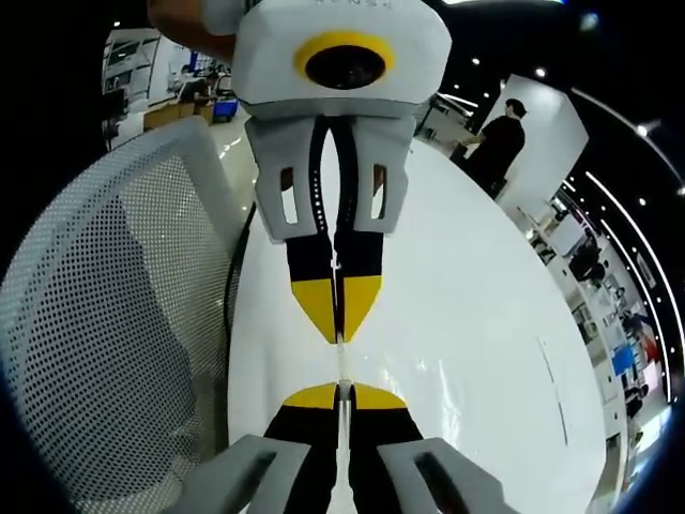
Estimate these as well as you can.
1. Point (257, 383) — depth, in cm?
About 16.7 cm from the camera.
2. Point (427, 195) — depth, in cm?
About 60.4 cm from the camera.
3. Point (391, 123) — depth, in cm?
About 8.8 cm from the camera.
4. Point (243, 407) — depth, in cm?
About 14.9 cm from the camera.
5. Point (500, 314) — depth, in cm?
About 36.1 cm from the camera.
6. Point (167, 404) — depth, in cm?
About 10.4 cm from the camera.
